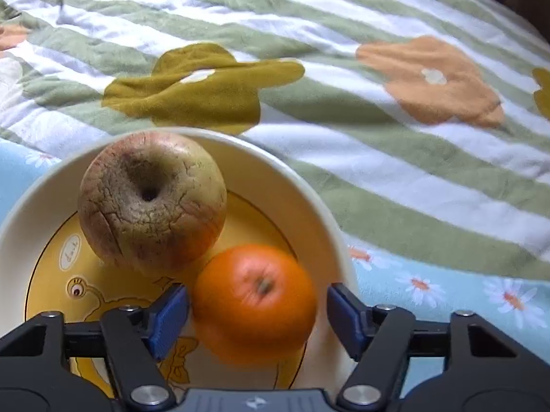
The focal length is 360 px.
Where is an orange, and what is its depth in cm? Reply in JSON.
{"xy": [254, 302], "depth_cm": 14.3}
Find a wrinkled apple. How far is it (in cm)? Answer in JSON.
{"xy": [152, 202], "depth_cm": 15.1}
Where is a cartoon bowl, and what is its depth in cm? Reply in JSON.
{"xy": [7, 246], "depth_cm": 17.0}
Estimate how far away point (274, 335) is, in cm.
14.1
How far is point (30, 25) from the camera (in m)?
0.661
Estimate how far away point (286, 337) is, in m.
0.143
